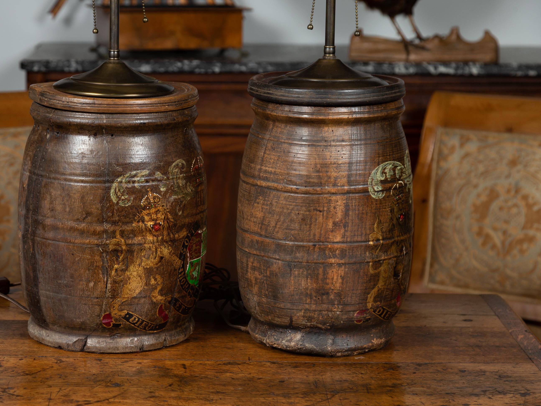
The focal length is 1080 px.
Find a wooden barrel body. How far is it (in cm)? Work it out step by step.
Pixel: (324, 225)
Endpoints: (320, 353), (328, 106)
Size in the image = √((328 − 320)² + (353 − 106)²) = 247 px
Real size ≈ 32.7 cm
Distance = focal length × real size ÷ size in the image = 1080 × 32.7 ÷ 247 = 143.0 cm
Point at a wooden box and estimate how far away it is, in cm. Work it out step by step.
Pixel: (175, 27)
Endpoints: (99, 31), (240, 27)
Size in the image = √((240 − 99)² + (31 − 27)²) = 141 px
Real size ≈ 30.6 cm
Distance = focal length × real size ÷ size in the image = 1080 × 30.6 ÷ 141 = 234.4 cm
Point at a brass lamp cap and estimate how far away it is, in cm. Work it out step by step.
Pixel: (113, 83)
Endpoints: (54, 83), (174, 88)
Size in the image = √((174 − 54)² + (88 − 83)²) = 120 px
Real size ≈ 15.9 cm
Distance = focal length × real size ÷ size in the image = 1080 × 15.9 ÷ 120 = 143.1 cm
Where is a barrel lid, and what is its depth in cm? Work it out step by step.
Pixel: (114, 104)
Endpoints: (28, 95), (197, 100)
Size in the image = √((197 − 28)² + (100 − 95)²) = 169 px
Real size ≈ 22.0 cm
Distance = focal length × real size ÷ size in the image = 1080 × 22.0 ÷ 169 = 140.6 cm
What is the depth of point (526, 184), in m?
2.10
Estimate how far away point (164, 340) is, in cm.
149.8
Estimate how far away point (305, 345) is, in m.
1.47
